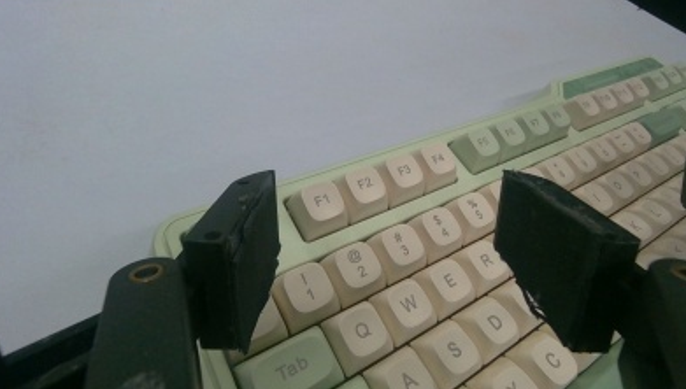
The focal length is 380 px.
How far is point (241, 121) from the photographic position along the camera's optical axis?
211 millimetres

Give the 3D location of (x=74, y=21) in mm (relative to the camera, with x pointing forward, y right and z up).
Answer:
(241, -169, 109)

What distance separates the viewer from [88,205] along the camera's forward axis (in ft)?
0.536

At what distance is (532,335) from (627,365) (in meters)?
0.074

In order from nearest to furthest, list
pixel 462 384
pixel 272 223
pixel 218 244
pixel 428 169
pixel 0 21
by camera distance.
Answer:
pixel 218 244
pixel 272 223
pixel 462 384
pixel 428 169
pixel 0 21

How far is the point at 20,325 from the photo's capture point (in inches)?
5.17

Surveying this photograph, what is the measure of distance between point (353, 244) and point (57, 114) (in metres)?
0.169

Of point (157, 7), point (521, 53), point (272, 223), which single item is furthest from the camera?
point (521, 53)

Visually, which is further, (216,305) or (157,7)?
(157,7)

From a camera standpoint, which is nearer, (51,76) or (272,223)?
(272,223)

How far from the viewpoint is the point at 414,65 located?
0.277m

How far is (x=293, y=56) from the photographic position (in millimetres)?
258

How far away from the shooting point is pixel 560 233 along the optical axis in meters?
0.077

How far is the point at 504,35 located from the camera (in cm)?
33.3

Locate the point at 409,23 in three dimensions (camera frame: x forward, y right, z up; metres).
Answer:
(0.316, 0.056, 0.143)

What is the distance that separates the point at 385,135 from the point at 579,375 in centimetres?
14.7

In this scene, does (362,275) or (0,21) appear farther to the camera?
(0,21)

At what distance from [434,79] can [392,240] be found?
0.175 m

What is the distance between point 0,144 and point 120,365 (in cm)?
18.5

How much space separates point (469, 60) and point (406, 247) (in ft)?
0.714

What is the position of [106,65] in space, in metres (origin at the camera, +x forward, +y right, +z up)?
(0.221, -0.137, 0.075)

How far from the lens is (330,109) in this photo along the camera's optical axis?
0.230 metres

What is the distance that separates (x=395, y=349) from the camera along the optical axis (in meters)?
0.121
